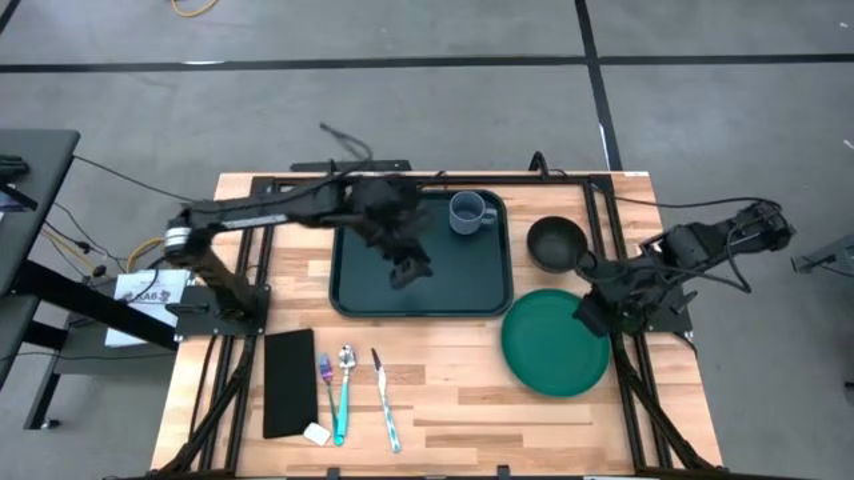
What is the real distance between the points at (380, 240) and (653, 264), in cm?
43.4
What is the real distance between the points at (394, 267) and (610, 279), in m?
0.346
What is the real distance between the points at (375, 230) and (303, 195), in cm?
12.9
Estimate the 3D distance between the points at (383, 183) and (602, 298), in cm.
44.7
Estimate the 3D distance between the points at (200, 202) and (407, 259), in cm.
32.6
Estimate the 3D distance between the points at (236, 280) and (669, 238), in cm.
81.8
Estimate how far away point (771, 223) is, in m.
0.690
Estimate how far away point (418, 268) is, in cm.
69.3
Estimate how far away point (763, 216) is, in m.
0.695
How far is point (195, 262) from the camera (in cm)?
68.3
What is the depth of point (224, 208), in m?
0.634
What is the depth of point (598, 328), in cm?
72.3
